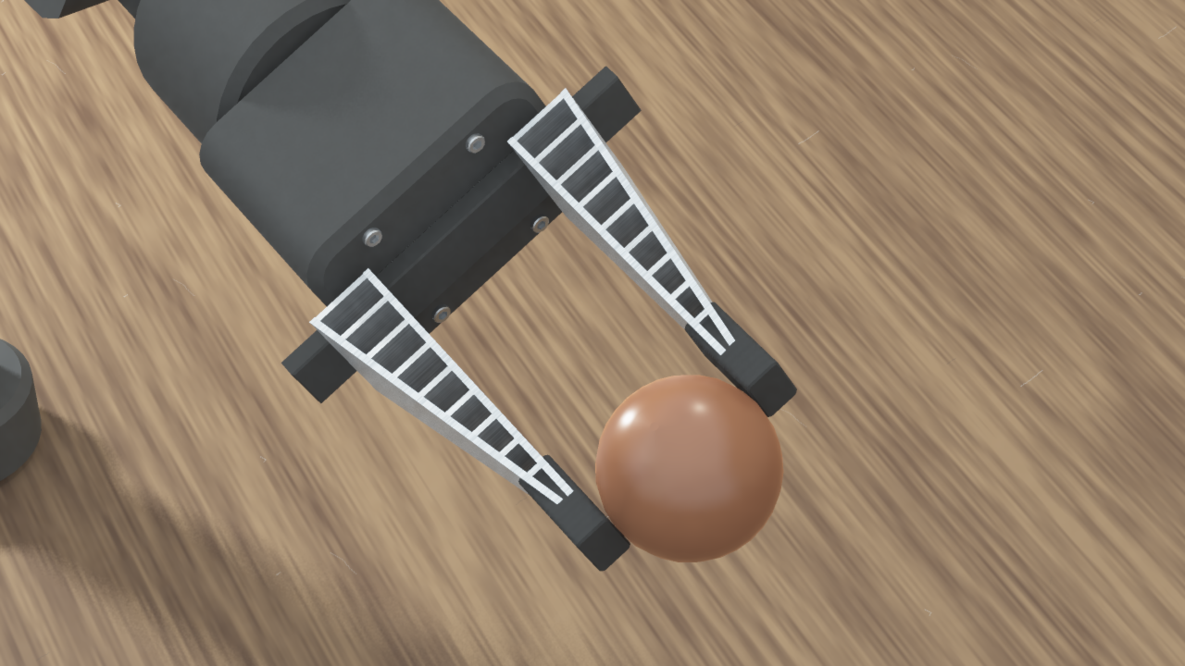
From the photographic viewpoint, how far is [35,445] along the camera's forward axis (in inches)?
48.85

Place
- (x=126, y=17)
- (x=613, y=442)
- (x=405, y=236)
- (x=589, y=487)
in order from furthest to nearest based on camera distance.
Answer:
(x=126, y=17) > (x=589, y=487) > (x=405, y=236) > (x=613, y=442)

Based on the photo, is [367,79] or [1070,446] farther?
[1070,446]

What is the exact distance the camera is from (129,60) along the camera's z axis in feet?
4.873

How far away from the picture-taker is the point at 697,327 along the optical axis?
66.5 cm

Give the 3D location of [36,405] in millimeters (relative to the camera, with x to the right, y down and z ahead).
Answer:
(-239, 31, 1241)

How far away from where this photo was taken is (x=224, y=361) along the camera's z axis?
4.233ft

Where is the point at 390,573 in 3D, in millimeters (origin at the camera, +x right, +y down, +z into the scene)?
(-83, 98, 1179)

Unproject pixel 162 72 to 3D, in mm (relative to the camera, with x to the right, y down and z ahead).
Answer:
(-113, -69, 762)

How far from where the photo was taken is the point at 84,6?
32.33 inches

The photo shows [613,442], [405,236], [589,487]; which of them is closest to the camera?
[613,442]

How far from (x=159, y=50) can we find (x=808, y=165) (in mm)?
672

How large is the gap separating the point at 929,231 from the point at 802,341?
0.336 ft

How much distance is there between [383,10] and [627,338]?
576 millimetres

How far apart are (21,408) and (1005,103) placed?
1.689ft

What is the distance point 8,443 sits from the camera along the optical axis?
1219mm

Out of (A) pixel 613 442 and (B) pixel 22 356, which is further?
(B) pixel 22 356

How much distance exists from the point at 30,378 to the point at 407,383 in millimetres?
579

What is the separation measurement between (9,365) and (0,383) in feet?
0.039

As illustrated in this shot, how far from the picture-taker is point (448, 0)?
152.2cm

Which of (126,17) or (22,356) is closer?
(22,356)

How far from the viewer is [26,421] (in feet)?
4.026

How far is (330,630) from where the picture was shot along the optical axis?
1.154 metres
